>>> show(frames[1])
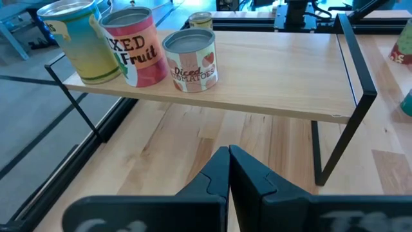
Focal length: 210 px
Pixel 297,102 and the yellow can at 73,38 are 28.5 centimetres apart.
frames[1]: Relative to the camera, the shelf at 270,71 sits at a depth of 28.7 centimetres.
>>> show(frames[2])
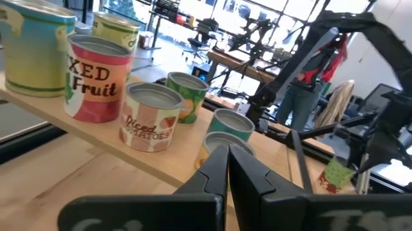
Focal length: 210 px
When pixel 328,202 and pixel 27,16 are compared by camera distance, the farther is pixel 27,16.
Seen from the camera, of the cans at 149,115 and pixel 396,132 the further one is pixel 396,132.
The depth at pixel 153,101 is 23.1 centimetres.
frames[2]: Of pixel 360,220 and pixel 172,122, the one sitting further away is pixel 172,122.
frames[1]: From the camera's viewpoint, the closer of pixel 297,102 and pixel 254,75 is pixel 297,102.
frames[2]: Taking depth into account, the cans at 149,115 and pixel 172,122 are 3.0 centimetres apart.
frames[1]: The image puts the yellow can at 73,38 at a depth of 26.1 centimetres.
